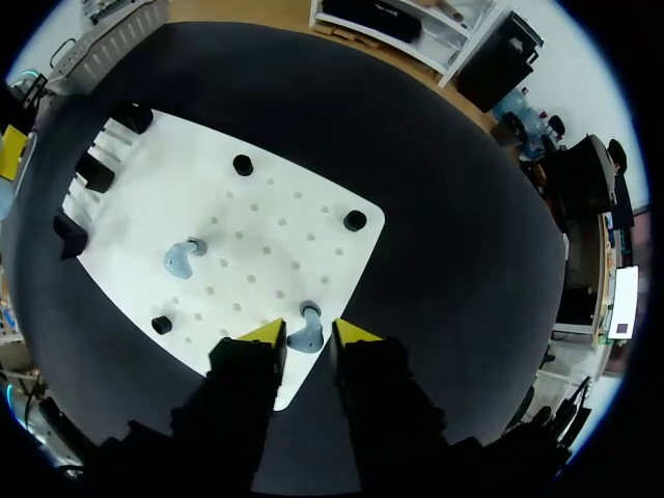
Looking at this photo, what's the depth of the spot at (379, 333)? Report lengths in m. About 0.138 metres from the camera.
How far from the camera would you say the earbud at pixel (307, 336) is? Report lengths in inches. 3.7 inches or so.
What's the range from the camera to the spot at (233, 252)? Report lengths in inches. 5.2 inches.
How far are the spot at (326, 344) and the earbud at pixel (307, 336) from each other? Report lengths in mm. 47 millimetres or so.
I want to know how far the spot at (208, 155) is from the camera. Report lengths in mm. Approximately 138 millimetres.
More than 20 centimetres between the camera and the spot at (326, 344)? No
